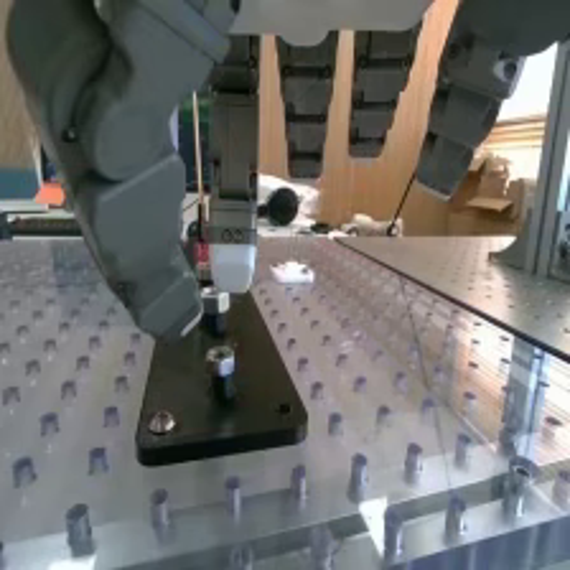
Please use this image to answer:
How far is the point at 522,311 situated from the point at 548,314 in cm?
2.0

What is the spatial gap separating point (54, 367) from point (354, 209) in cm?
297.0

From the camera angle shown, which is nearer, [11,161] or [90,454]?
[90,454]

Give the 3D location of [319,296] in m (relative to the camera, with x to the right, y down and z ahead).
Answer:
(0.027, 0.009, 0.314)

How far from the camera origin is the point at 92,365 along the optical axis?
0.638 feet

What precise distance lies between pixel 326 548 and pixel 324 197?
2.869 m

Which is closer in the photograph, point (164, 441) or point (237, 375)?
point (164, 441)

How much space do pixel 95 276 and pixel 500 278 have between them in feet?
1.443

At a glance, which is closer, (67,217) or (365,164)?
(67,217)

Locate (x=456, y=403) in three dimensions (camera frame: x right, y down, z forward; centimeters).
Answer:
(8.5, 4.5, 17.5)

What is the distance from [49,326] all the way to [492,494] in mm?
265

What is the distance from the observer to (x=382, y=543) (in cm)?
10.7

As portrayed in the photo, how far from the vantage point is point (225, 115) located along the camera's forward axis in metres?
0.126

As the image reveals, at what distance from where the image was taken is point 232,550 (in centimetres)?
10.3

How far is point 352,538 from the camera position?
0.355ft

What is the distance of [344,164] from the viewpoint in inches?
115.20

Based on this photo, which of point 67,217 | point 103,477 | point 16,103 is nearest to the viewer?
point 103,477

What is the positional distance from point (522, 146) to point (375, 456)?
3559 millimetres

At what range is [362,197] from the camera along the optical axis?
3.043m

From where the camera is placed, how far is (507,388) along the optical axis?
0.189 m

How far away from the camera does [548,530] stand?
116 millimetres

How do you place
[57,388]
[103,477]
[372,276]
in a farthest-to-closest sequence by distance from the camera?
[372,276]
[57,388]
[103,477]

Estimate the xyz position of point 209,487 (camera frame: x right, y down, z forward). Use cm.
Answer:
(-2.8, 5.5, 12.4)
